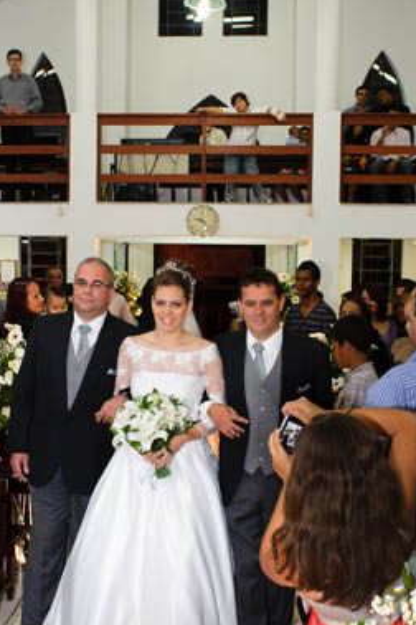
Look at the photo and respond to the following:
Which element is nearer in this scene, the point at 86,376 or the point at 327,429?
the point at 327,429

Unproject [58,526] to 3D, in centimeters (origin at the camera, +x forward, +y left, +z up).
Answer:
(412, 75, -108)

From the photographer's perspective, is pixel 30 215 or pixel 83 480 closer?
pixel 83 480

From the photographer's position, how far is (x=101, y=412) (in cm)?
395

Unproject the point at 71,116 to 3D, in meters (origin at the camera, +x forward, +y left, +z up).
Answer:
(11.28, 1.87, 2.68)

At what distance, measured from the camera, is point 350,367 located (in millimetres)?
4385

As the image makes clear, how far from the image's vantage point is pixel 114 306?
5.95m

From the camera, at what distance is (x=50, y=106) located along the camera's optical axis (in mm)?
14896

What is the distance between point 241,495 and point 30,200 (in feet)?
28.0

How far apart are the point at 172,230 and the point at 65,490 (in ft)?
23.9

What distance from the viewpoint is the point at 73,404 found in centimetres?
407

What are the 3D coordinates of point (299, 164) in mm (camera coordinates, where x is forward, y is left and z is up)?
(12198, -1332, 2159)

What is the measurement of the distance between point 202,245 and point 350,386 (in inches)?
492

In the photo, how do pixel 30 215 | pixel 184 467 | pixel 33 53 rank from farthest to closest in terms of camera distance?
1. pixel 33 53
2. pixel 30 215
3. pixel 184 467

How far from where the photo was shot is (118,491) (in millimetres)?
3795

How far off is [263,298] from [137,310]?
8.05m

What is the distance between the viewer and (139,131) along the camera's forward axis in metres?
15.3

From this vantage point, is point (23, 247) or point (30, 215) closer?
point (30, 215)

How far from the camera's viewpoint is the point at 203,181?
1113 centimetres

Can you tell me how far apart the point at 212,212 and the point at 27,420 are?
716 cm

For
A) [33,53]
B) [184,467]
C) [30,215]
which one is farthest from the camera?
[33,53]

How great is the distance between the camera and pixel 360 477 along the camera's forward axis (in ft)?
6.58

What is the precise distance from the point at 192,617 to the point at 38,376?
1.38m
